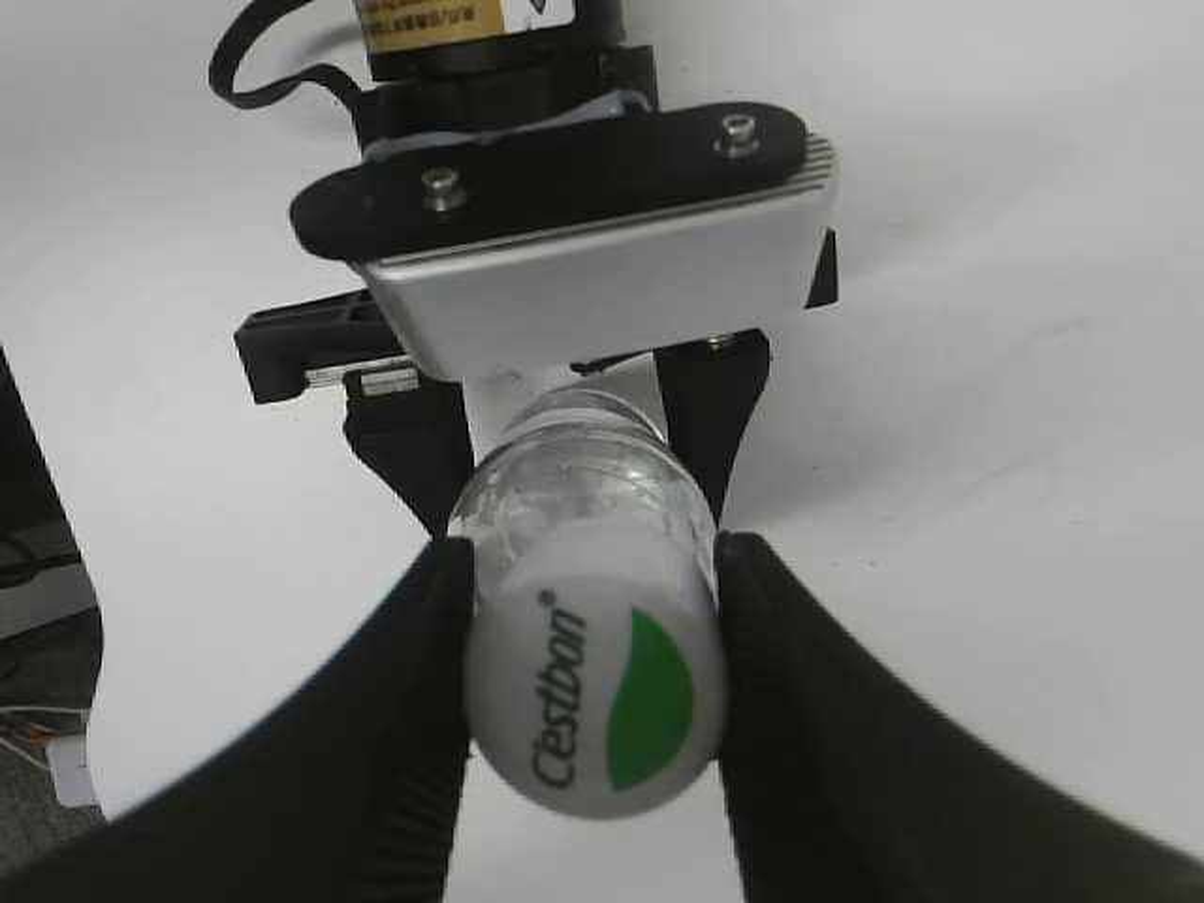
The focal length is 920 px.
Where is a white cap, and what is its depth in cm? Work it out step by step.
Pixel: (595, 691)
Edge pixels: (596, 520), (596, 817)
Apparent size = 817 - 520 = 297 px
Real size: about 3.3 cm
Distance = focal length * real size / apparent size = 920 * 3.3 / 297 = 10.2 cm
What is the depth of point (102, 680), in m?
0.301
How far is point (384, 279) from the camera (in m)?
0.133
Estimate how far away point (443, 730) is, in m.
0.095
